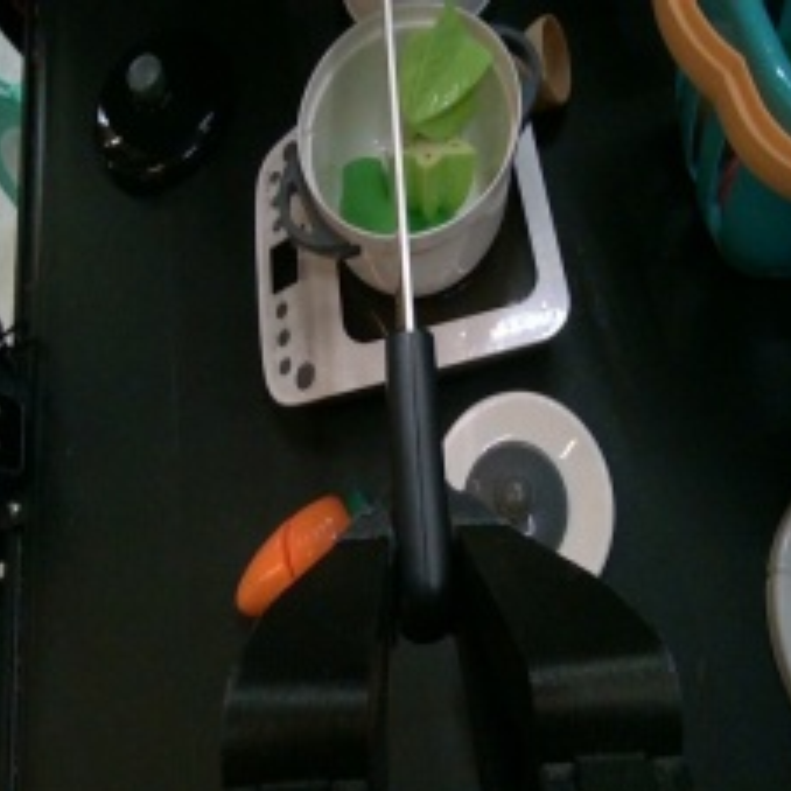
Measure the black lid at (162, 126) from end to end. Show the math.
Physical span ≈ 13.4 cm
Endpoints: (148, 41), (172, 183)
Apparent span = √((172 - 148)² + (183 - 41)²) = 144 px
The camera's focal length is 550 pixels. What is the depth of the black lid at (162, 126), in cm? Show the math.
Distance from the camera = focal length × physical span / apparent span = 550 × 13.4 / 144 = 51.2 cm
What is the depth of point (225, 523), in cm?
41.2
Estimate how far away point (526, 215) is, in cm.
39.3
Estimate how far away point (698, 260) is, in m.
0.396
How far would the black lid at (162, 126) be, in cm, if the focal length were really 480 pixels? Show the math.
Distance from the camera = focal length × physical span / apparent span = 480 × 13.4 / 144 = 44.7 cm
